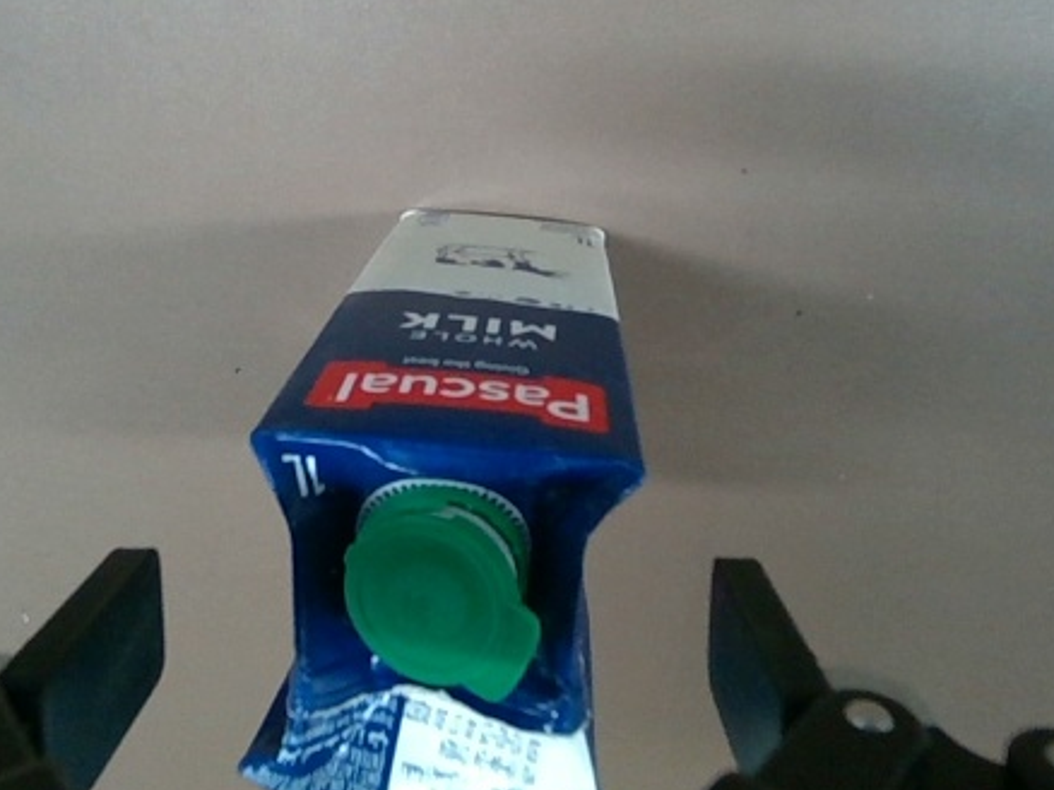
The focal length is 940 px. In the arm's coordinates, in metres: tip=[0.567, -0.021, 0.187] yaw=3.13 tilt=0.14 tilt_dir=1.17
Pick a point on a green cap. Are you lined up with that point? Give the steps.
Green cap: pixel (436, 559)
Going straight down, the gripper lands at: (437, 608)
Offset right in the image ≈ 0.002 m
Offset up in the image ≈ 0.015 m
Image right, in the arm's axes = (cos(yaw), sin(yaw)) = (cos(3.13), sin(3.13)) = (-1.000, 0.012)
Image up, in the arm's axes = (-sin(yaw), cos(yaw)) = (-0.012, -1.000)
Move = offset right × image right + offset up × image up = 0.002 × (-1.000, 0.012) + 0.015 × (-0.012, -1.000) = (-0.002, -0.015) m
New position = tip + move = (0.567, -0.021) + (-0.002, -0.015) = (0.565, -0.036) m
Distance to move = √((-0.002)² + (-0.015)²) = 0.015 m
Lined up (within 0.02 m)? 0.015 < 0.02, so yes
